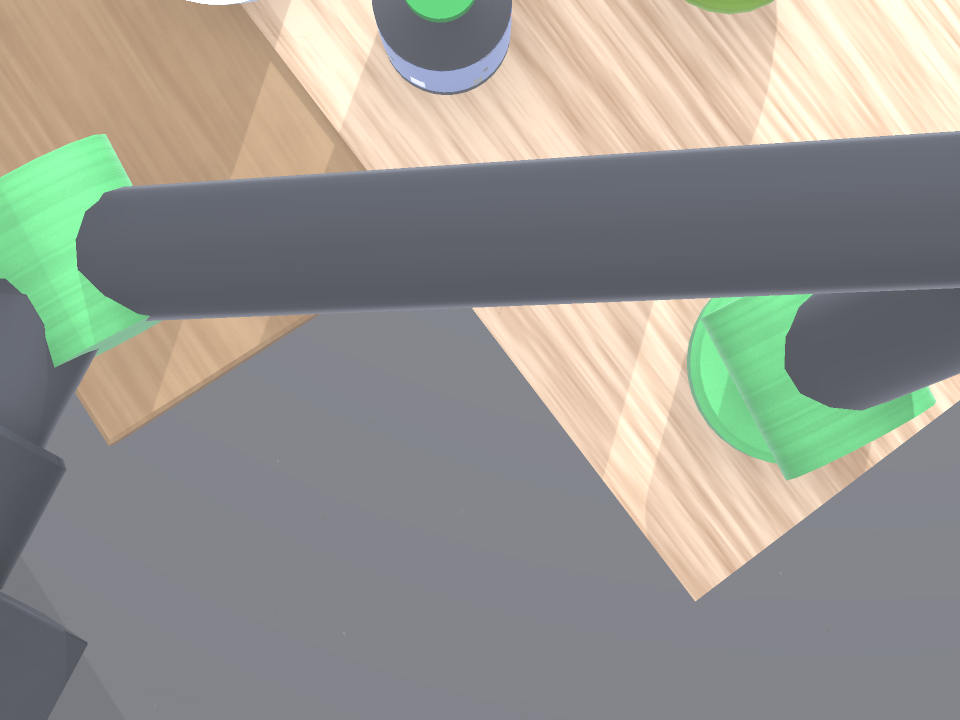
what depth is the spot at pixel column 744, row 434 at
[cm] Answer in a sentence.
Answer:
I'd estimate 140 centimetres.
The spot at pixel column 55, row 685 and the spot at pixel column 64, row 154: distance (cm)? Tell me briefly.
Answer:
20 centimetres
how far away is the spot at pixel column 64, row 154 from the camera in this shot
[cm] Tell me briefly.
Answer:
Maybe 124 centimetres.
